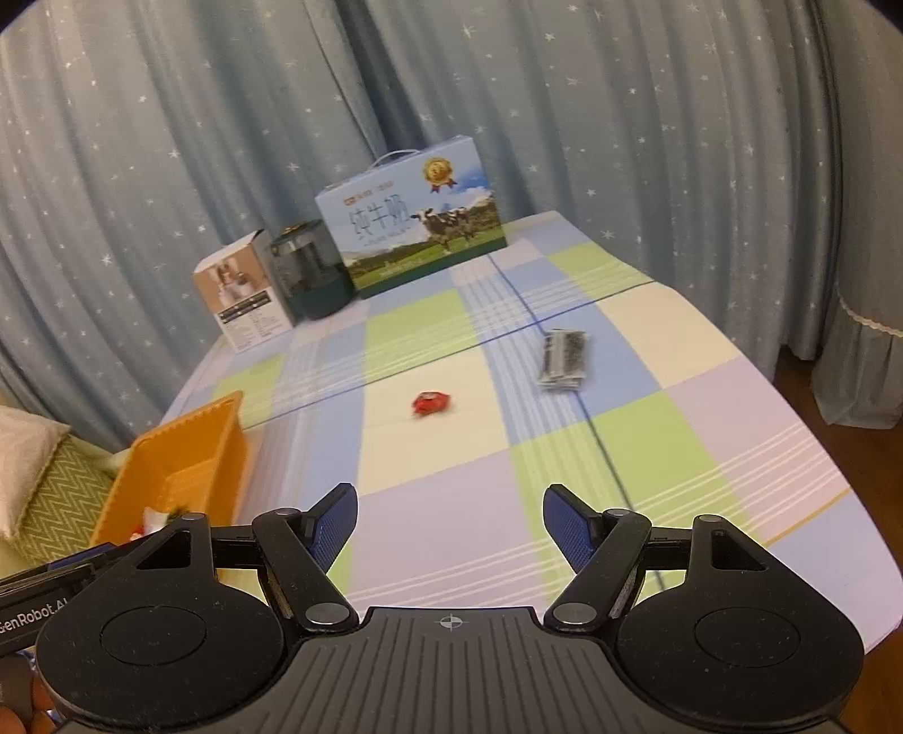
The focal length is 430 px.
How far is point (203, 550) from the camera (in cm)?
6.9
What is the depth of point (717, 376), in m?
0.335
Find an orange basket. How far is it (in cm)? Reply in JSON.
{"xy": [186, 464], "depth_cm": 50.3}
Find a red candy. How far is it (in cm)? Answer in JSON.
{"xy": [430, 401], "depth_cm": 42.9}
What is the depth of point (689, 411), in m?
0.320
